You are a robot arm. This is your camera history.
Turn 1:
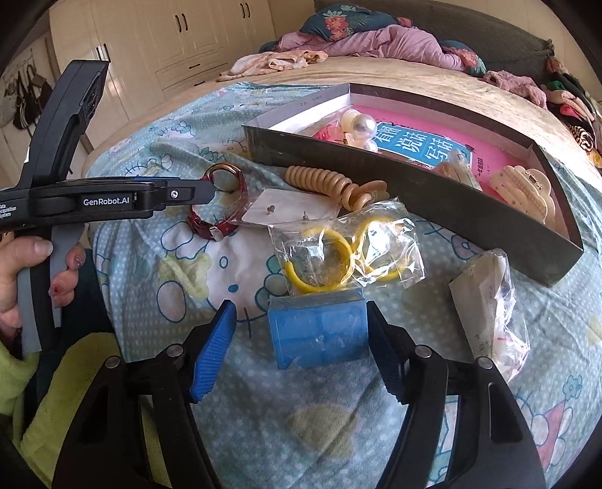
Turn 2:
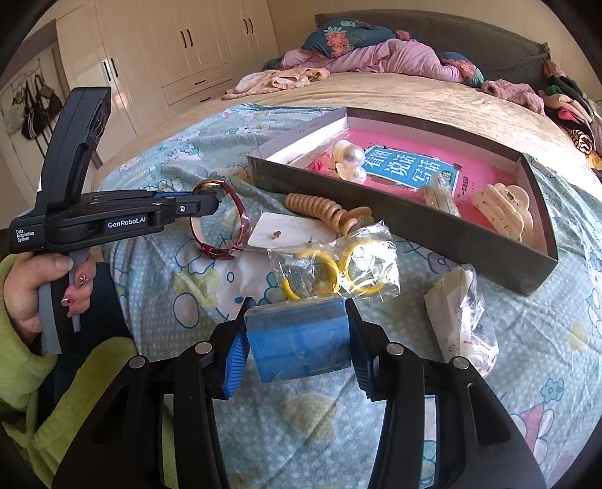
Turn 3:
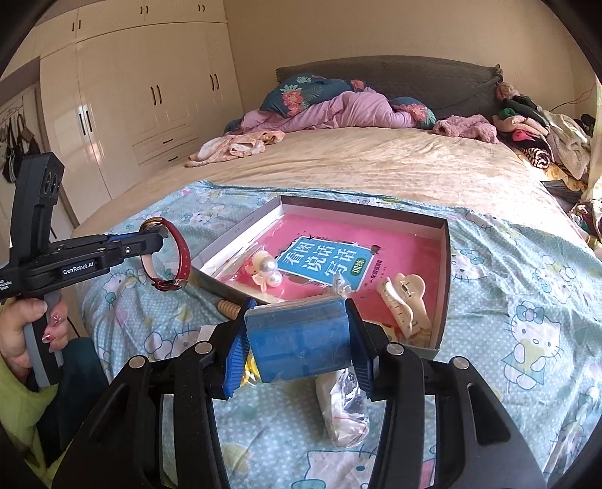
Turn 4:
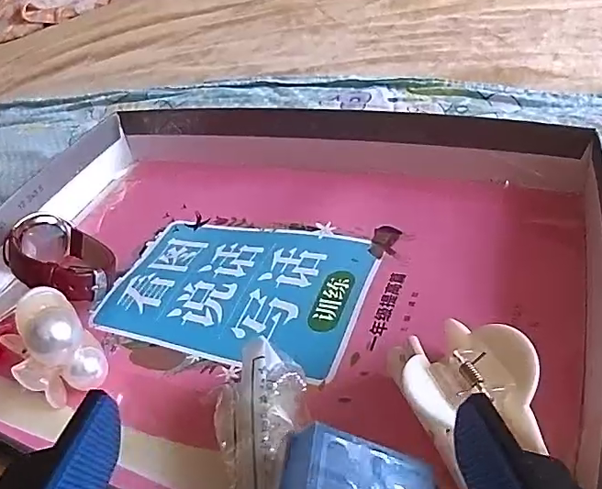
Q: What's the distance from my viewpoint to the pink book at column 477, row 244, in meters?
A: around 0.254 m
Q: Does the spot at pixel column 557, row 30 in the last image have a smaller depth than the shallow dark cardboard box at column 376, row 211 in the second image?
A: no
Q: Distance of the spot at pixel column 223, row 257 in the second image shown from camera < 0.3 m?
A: yes
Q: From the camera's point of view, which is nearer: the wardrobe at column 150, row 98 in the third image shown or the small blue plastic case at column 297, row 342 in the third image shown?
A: the small blue plastic case
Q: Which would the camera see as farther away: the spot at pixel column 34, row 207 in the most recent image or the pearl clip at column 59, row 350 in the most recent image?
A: the spot at pixel column 34, row 207 in the most recent image
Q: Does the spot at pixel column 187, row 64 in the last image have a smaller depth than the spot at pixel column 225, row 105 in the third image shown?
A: yes
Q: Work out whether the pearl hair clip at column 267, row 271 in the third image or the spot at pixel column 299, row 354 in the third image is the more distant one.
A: the pearl hair clip at column 267, row 271 in the third image
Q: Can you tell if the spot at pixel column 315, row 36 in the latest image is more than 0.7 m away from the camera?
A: no
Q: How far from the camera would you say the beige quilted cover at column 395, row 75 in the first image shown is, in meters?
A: around 0.516 m
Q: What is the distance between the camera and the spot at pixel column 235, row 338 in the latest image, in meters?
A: around 0.231 m
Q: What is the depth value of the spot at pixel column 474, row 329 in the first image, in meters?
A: around 0.087 m
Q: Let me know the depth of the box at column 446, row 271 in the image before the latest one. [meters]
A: around 0.223 m
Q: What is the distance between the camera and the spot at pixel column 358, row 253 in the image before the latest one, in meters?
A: around 0.310 m
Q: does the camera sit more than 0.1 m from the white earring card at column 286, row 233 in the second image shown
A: yes
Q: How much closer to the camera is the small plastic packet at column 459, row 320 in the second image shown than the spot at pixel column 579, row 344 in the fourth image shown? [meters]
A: 0.097 m
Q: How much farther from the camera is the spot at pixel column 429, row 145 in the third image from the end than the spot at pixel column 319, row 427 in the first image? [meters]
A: 0.195 m
